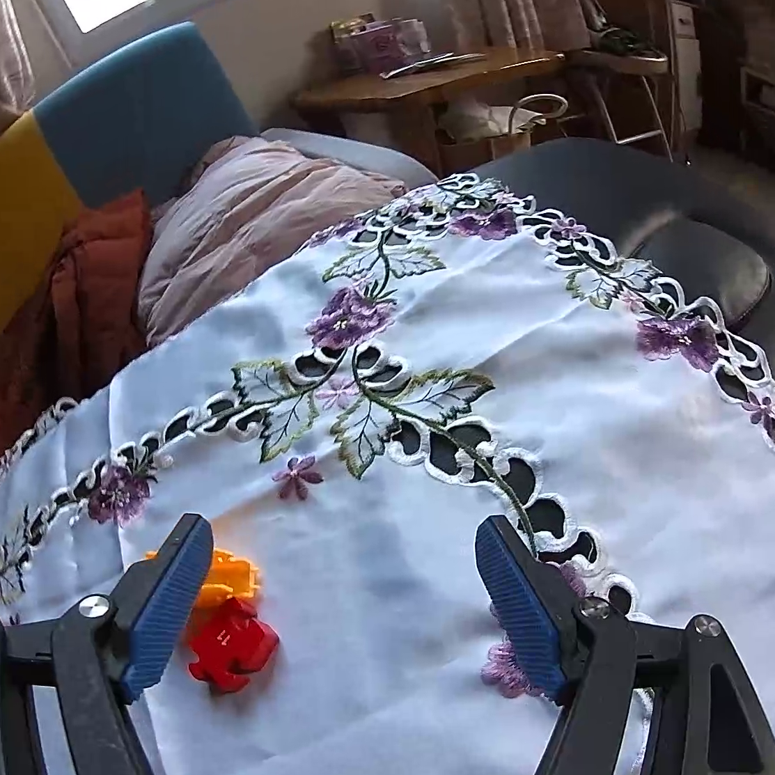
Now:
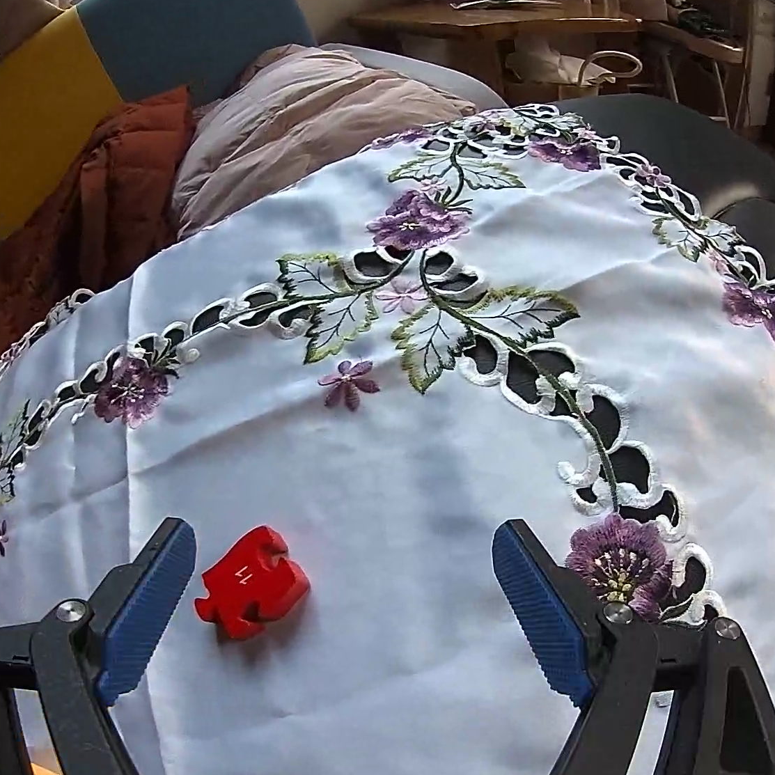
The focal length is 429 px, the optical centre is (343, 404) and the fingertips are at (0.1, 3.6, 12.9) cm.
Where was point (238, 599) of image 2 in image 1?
[222, 658]
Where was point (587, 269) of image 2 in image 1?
[501, 340]
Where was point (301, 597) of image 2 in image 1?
[273, 650]
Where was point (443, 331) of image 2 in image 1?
[373, 421]
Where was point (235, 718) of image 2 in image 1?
[230, 761]
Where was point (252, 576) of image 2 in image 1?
[231, 637]
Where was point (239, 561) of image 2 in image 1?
[219, 627]
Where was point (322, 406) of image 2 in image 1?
[277, 499]
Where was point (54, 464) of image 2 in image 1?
[57, 562]
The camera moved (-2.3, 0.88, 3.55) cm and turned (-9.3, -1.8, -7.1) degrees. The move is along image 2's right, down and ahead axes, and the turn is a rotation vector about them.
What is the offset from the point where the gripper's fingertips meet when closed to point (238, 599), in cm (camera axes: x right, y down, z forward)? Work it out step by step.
Same point in image 1: (222, 658)
Lens distortion: too large to triangulate
Depth: about 15.1 cm
Right of the camera: about -4.1 cm
Down from the camera: about 7.6 cm
From the fingertips = (right, down, depth) - fingertips = (-4.1, 7.6, 15.1) - (0.1, 3.6, 12.9) = (-4.2, 4.0, 2.2) cm
Is that point where the fingertips would close? no
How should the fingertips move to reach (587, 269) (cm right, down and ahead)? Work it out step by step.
Same point in image 1: (501, 340)
Lens distortion: too large to triangulate
Depth: about 19.7 cm
Right of the camera: about 13.2 cm
Down from the camera: about -7.3 cm
From the fingertips = (right, down, depth) - fingertips = (13.2, -7.3, 19.7) - (0.1, 3.6, 12.9) = (13.1, -10.9, 6.8) cm
Is that point where the fingertips would close? no
